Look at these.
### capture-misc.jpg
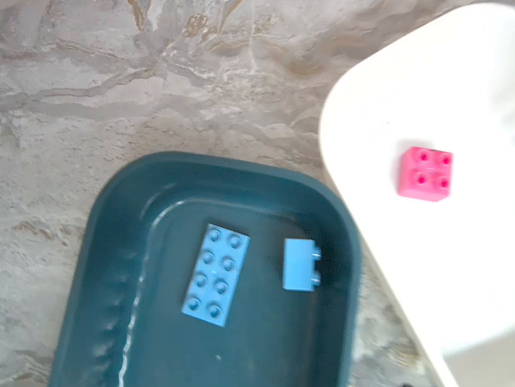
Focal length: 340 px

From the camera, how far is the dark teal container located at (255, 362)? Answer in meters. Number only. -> 0.238
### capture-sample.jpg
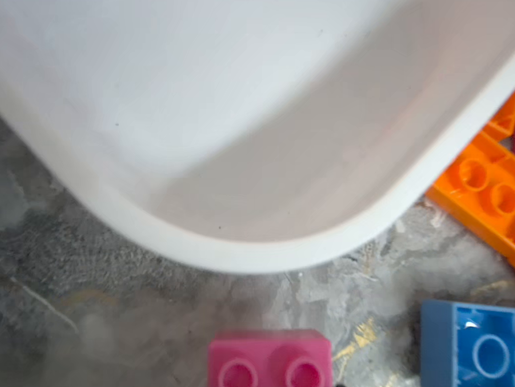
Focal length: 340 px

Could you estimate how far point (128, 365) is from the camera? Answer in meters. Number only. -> 0.117
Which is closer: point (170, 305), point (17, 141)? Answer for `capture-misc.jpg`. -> point (170, 305)
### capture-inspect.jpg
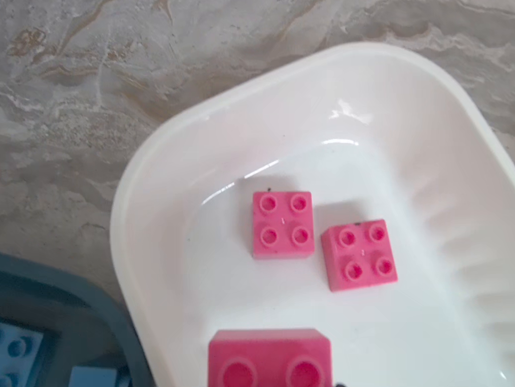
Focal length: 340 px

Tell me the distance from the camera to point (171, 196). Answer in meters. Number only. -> 0.161
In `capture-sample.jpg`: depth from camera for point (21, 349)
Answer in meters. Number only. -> 0.115
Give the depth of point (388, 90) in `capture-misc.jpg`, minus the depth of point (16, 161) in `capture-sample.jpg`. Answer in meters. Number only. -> 0.131
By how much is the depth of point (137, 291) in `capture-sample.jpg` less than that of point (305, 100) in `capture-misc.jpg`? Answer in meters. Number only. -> 0.155
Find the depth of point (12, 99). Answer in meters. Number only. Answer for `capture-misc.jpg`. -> 0.295
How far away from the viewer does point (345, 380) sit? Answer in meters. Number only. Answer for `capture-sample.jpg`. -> 0.122
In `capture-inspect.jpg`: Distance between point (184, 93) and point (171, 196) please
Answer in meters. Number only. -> 0.084
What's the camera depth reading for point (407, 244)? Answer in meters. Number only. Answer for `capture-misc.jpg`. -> 0.249
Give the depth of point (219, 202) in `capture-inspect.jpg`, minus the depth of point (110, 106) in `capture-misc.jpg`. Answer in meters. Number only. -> -0.095
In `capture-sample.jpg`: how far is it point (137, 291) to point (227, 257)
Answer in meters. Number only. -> 0.073
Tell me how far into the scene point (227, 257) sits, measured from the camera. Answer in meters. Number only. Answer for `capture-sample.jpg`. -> 0.064
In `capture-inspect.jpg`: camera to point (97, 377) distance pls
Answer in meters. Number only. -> 0.141
